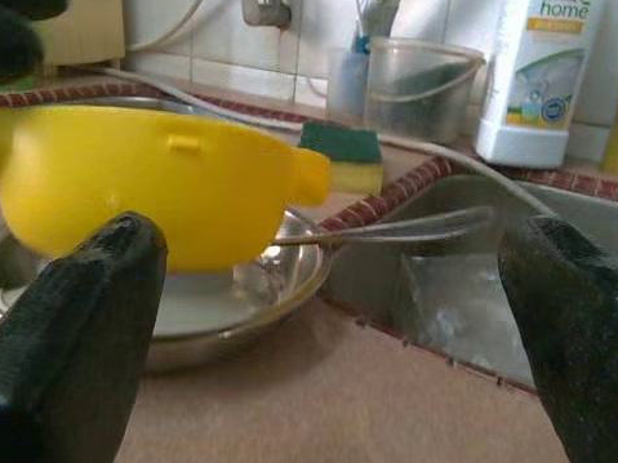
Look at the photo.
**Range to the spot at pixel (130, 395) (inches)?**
3 inches.

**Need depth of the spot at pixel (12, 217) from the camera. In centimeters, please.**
16 centimeters.

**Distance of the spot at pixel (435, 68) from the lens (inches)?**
19 inches.

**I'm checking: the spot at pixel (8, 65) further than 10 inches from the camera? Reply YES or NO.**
NO.

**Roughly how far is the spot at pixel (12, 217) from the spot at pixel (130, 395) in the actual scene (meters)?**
0.11 meters.

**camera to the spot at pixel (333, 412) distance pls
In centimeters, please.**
18 centimeters.

